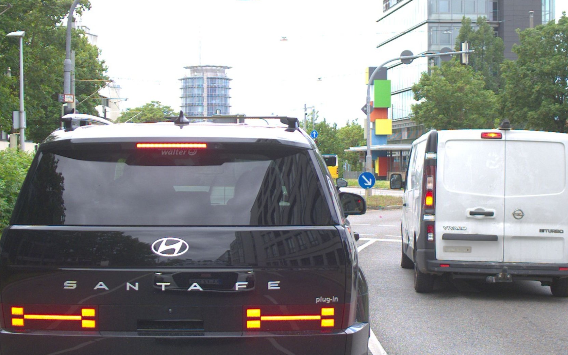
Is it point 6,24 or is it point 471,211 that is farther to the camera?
point 6,24

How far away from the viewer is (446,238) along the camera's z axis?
13059 millimetres

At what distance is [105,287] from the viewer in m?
5.16

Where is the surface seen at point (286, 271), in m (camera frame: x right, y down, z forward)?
(0.01, 0.42, 5.23)

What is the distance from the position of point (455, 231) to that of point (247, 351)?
8177 millimetres

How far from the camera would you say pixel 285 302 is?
17.1ft

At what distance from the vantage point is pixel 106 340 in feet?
17.0

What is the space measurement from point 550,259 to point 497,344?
3224 mm

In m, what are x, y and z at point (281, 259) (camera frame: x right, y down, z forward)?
(-0.01, 0.37, 5.23)

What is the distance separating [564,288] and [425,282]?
63.9 inches

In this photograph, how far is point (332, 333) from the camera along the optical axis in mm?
5286

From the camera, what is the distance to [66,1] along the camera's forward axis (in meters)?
49.1

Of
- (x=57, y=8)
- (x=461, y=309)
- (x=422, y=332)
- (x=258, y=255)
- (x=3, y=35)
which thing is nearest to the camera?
(x=258, y=255)

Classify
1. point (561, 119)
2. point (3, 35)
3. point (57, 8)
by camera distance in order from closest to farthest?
point (3, 35), point (57, 8), point (561, 119)

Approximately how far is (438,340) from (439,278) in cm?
299

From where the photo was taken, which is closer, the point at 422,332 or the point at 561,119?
the point at 422,332

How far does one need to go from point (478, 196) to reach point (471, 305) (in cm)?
124

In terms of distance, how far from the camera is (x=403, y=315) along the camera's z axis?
11794 millimetres

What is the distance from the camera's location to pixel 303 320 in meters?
5.24

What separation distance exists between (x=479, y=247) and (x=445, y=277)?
1.81 ft

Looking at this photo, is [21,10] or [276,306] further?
[21,10]

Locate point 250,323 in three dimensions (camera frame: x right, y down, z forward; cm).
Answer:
(-15, 65, 521)

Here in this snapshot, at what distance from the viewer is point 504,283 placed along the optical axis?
1294cm
